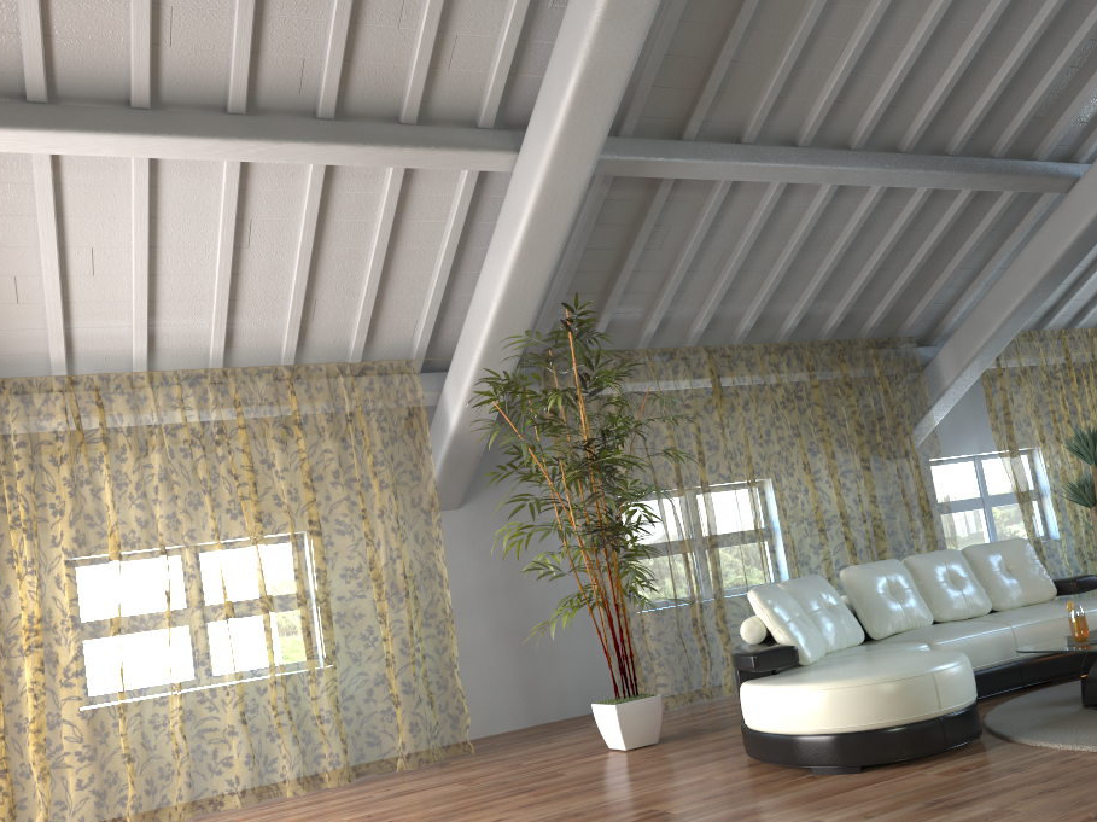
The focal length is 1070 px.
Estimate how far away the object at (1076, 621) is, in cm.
486.9
